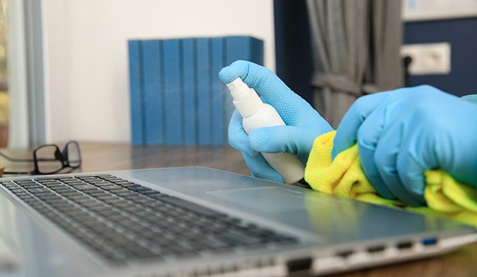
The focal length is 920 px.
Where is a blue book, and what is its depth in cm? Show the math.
Location: (204, 91)
Endpoints: (202, 38), (205, 145)
Size in the image = √((205 − 202)² + (145 − 38)²) = 107 px
Physical size ≈ 23.6 cm
Depth = focal length × physical size / size in the image = 920 × 23.6 / 107 = 202.9 cm
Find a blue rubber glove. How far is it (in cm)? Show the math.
Location: (272, 135)
Endpoints: (242, 60), (282, 182)
Size in the image = √((282 − 242)² + (182 − 60)²) = 128 px
Physical size ≈ 13.5 cm
Depth = focal length × physical size / size in the image = 920 × 13.5 / 128 = 97.0 cm
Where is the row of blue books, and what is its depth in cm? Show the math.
Location: (183, 88)
Endpoints: (132, 133), (247, 36)
Size in the image = √((247 − 132)² + (133 − 36)²) = 150 px
Physical size ≈ 33.7 cm
Depth = focal length × physical size / size in the image = 920 × 33.7 / 150 = 206.7 cm
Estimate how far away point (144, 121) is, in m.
2.112
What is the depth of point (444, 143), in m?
0.724
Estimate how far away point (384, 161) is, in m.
0.767
